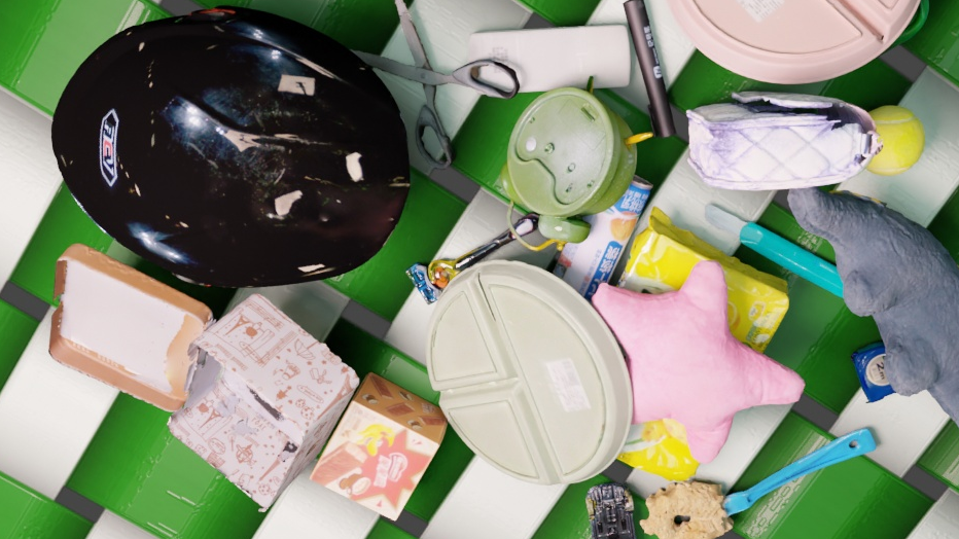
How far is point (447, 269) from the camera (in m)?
0.907
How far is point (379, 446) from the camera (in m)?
0.890
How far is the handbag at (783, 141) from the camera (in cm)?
81.3
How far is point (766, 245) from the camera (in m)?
0.923
